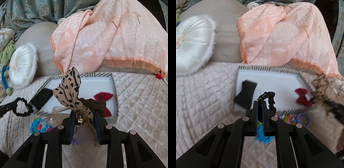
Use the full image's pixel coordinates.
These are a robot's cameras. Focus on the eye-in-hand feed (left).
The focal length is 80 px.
depth of the gold bell at [80, 121]
10.0 centimetres
Camera-to-leopard-print scrunchie at [70, 90] range?
11.5 centimetres
Camera distance of the spot at pixel [24, 141]?
15.1 centimetres
How much extra distance from the camera does the spot at pixel [59, 27] have compared with the spot at pixel [34, 122]?
22.7 centimetres
the spot at pixel [125, 120] vs the spot at pixel [36, 54], which is further away
The spot at pixel [36, 54]
I need the actual distance from the gold bell at [80, 121] to the leopard-print scrunchie at [70, 90], not the on-screen one.
4.6 centimetres
How far into the scene is the spot at pixel [121, 100], counting from the camera?
24.9 centimetres
For this image, determine the depth of the spot at pixel [77, 144].
15.1 centimetres
